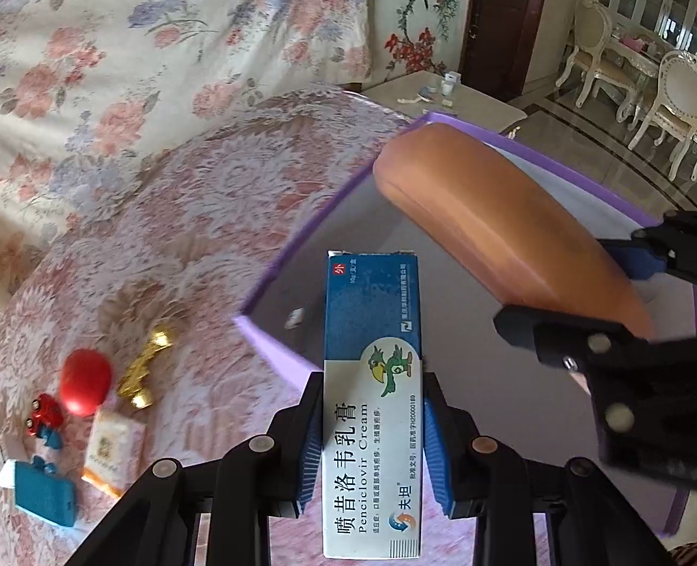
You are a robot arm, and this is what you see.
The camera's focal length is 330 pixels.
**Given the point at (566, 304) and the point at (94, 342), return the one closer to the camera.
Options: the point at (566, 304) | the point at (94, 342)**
the point at (566, 304)

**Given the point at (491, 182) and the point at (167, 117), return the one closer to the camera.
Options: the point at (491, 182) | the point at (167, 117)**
the point at (491, 182)

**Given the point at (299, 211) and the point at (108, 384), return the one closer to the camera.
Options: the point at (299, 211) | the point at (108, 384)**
the point at (108, 384)

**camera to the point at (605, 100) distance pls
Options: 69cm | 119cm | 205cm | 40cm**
205cm

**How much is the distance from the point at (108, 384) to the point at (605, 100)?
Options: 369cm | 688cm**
369cm

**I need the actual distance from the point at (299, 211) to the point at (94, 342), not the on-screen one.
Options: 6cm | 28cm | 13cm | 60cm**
28cm

